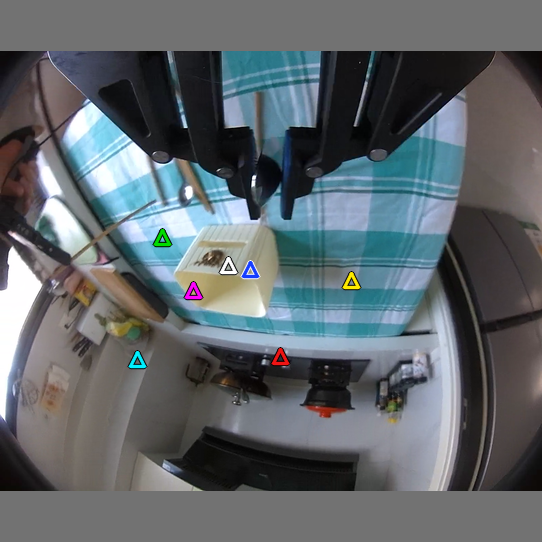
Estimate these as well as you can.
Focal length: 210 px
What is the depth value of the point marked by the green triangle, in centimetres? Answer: About 47.4 cm.
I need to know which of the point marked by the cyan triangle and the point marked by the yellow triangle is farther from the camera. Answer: The point marked by the cyan triangle.
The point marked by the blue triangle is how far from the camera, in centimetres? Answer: About 31.8 cm.
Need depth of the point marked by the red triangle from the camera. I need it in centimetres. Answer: About 77.4 cm.
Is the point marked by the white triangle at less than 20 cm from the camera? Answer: No.
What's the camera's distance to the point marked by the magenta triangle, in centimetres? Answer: About 40.4 cm.
